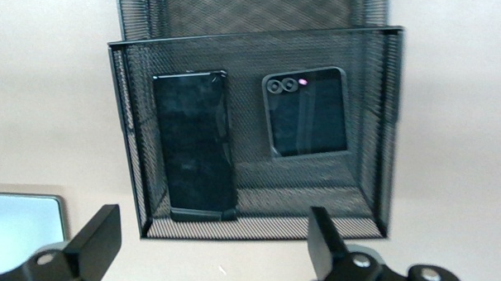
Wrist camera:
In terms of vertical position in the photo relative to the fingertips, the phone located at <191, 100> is further up.
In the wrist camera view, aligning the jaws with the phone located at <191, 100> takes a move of 3.1 cm left and 4.2 cm up.
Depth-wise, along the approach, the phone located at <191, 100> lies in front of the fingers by 13.8 cm.
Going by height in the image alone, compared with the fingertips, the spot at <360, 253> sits lower.
